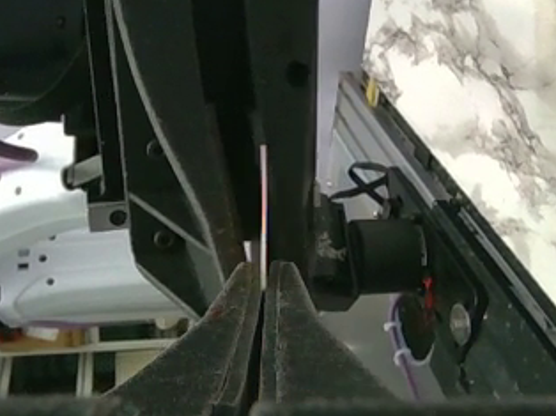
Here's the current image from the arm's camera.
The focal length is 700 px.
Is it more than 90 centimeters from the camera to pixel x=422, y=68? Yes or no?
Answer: no
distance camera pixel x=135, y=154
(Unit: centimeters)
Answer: 20.7 centimeters
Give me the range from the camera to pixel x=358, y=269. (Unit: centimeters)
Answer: 55.3 centimeters
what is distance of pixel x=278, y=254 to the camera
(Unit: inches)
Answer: 6.9 inches
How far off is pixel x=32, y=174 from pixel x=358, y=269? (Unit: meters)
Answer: 0.273 meters
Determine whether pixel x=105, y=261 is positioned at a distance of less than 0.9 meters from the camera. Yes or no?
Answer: yes
